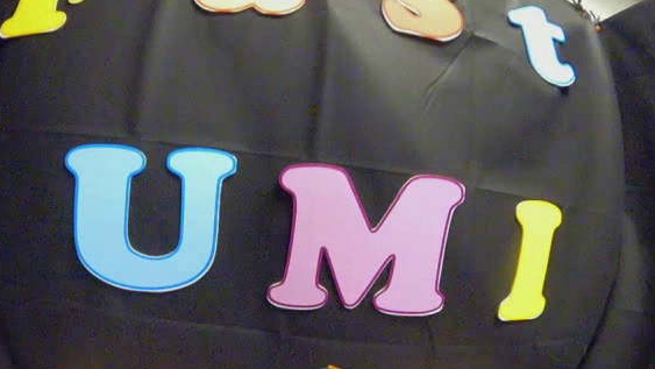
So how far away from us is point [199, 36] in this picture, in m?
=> 0.64 m
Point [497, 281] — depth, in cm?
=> 72 cm
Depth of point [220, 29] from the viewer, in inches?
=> 26 in
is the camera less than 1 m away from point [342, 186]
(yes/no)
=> Yes
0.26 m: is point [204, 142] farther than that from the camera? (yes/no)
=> Yes
